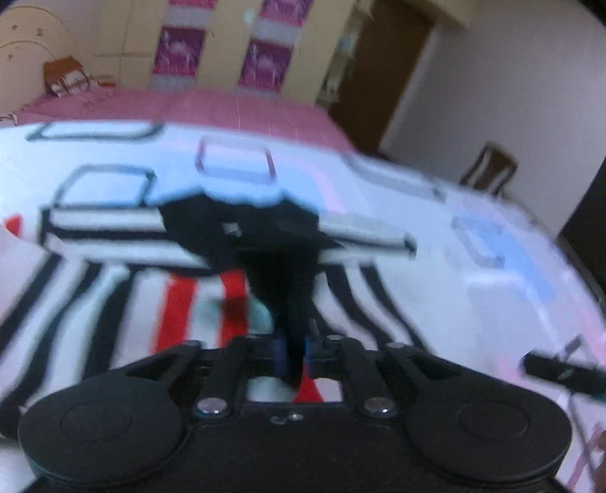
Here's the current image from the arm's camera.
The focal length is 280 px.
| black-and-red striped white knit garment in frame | yes |
